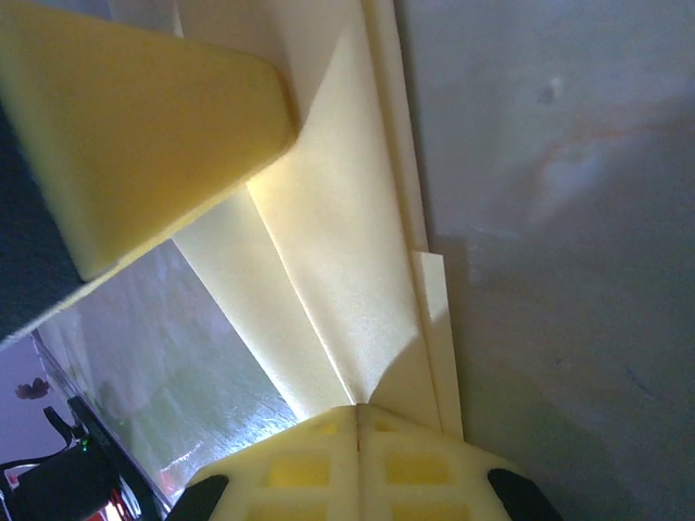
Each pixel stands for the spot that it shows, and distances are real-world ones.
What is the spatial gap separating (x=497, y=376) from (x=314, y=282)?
0.040 metres

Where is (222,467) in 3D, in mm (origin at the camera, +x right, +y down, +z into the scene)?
(-20, 33, 66)

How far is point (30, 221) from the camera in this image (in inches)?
2.06

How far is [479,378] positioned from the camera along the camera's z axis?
0.224 ft

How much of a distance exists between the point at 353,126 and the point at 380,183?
0.033ft

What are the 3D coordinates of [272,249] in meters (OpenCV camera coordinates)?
(-0.018, -0.003, 0.099)

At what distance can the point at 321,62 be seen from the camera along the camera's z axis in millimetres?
67

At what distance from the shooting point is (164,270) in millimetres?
152

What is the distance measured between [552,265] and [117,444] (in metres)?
0.409

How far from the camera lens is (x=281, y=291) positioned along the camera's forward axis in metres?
0.102

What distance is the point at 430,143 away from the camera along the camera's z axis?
6.1 cm

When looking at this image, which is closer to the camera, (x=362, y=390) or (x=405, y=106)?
(x=405, y=106)

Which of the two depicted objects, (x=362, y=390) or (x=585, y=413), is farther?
(x=362, y=390)

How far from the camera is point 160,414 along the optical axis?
222 mm

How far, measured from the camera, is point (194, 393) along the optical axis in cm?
17.2

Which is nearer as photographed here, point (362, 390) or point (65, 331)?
point (362, 390)

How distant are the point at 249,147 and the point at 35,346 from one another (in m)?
0.718

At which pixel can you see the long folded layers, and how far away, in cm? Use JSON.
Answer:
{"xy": [337, 250], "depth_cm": 8.0}
